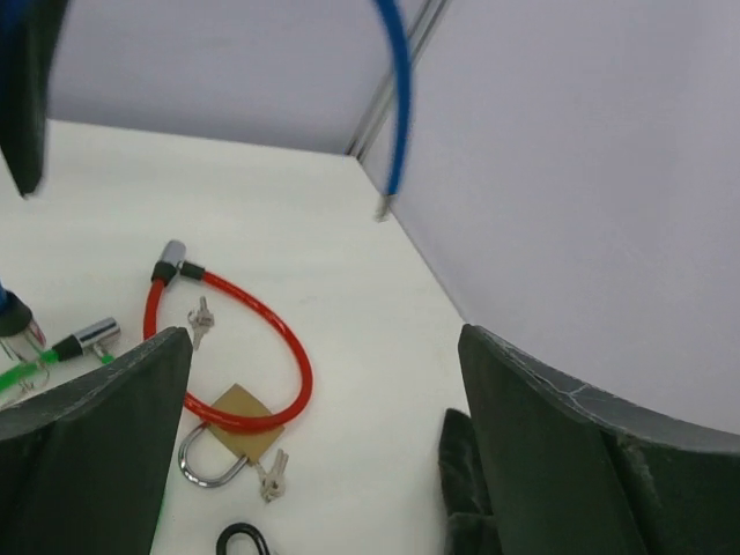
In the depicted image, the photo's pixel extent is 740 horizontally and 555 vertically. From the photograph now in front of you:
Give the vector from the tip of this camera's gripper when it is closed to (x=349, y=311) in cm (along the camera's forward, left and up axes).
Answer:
(50.9, 1.4, -2.8)

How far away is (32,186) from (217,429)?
0.323m

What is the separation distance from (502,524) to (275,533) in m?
0.364

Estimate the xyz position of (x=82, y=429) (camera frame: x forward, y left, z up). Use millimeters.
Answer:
(81, 49, -26)

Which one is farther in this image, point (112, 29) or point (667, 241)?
point (112, 29)

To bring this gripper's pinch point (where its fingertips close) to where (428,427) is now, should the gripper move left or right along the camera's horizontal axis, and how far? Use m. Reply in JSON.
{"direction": "right", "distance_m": 0.080}

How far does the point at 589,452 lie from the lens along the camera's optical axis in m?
0.079

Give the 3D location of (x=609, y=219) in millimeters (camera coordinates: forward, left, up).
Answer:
(625, -288, 70)

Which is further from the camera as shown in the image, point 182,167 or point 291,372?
point 182,167

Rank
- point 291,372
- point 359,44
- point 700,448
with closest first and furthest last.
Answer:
point 700,448
point 291,372
point 359,44

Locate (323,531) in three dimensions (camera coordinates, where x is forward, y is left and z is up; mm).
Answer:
(446, 43, -229)

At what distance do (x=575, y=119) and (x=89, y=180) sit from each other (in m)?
0.614

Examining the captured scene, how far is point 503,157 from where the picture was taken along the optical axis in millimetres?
734

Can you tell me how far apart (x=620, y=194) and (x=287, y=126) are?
53.6cm

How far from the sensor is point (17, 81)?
17.1 cm

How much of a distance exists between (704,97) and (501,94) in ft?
0.840

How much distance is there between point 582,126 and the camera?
64.3 cm

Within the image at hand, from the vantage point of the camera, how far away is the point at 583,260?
651 millimetres

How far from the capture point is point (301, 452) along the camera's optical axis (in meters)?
0.487

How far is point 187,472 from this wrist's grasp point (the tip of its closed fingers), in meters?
0.340

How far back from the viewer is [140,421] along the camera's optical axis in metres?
0.106

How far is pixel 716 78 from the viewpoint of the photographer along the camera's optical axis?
1.771ft

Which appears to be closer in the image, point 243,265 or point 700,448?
point 700,448

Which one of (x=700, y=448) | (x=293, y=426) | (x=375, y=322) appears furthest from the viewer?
(x=375, y=322)

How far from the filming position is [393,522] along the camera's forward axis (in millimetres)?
485

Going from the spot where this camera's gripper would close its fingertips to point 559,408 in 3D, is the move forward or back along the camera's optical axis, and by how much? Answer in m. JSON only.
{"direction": "back", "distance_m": 0.060}
